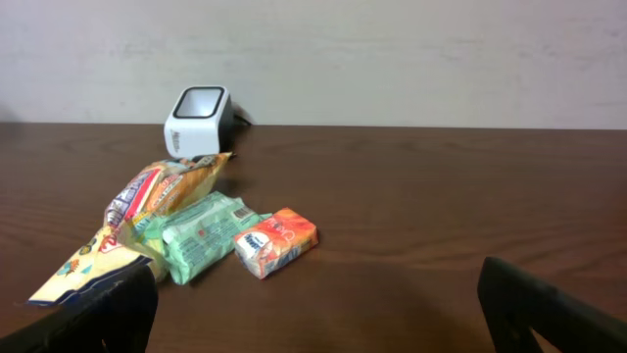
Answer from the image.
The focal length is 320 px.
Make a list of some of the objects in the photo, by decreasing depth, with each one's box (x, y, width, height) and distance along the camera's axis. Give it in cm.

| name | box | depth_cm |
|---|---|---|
| white electronic device | [164, 86, 70, 72] | 48.5 |
| colorful snack bag | [28, 153, 202, 153] | 32.4 |
| green wet wipes pack | [144, 191, 121, 93] | 30.2 |
| colorful snack bag | [233, 208, 85, 70] | 29.6 |

